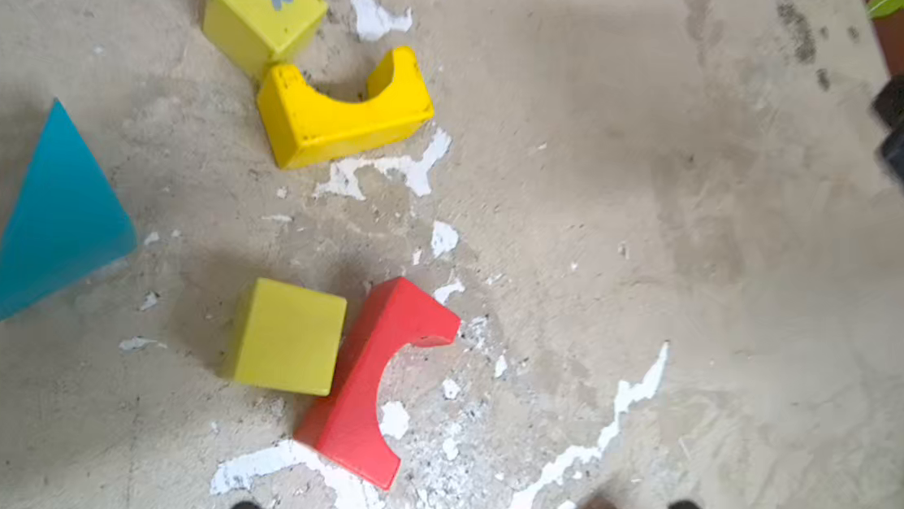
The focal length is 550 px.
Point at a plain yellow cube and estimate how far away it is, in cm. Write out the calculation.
Position in the image: (287, 336)
Opposite edges: (237, 328), (338, 349)
Size in the image = √((338 - 237)² + (349 - 328)²) = 103 px
Actual size ≈ 3.1 cm
Distance = focal length × actual size / size in the image = 550 × 3.1 / 103 = 16.6 cm
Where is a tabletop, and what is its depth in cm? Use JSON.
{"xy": [701, 167], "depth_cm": 35.0}
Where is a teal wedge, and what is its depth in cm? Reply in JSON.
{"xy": [55, 222], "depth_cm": 14.7}
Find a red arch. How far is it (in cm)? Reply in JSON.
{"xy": [372, 387], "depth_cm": 18.2}
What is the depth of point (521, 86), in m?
0.285
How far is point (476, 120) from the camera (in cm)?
26.5
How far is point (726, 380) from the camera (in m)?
0.320
